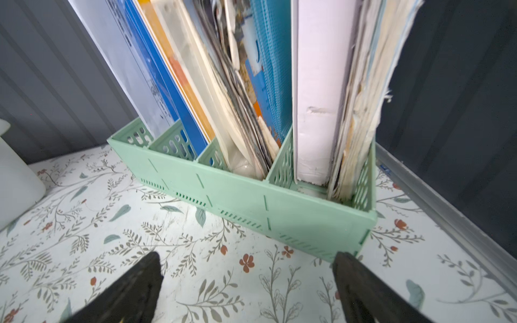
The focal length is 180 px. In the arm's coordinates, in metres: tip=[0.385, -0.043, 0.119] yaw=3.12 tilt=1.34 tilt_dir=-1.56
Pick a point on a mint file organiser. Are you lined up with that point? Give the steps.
Mint file organiser: pixel (252, 201)
Spot straight below the gripper: (268, 317)
Error right in the picture ~ -0.007 m
Error up in the picture ~ 0.074 m
Picture right, in the arm's axes = (cos(yaw), sin(yaw)) = (cos(3.12), sin(3.12)) = (-1.000, 0.022)
Picture up, in the arm's axes = (-sin(yaw), cos(yaw)) = (-0.022, -1.000)
Move = error right * picture right + error up * picture up = -0.007 * (-1.000, 0.022) + 0.074 * (-0.022, -1.000) = (0.005, -0.074) m
Target = tip + move = (0.385, -0.043) + (0.005, -0.074) = (0.390, -0.117) m
Length of the move = sqrt(0.005**2 + (-0.074)**2) = 0.074 m
Lined up (within 0.02 m)? 0.074 >= 0.02, so no
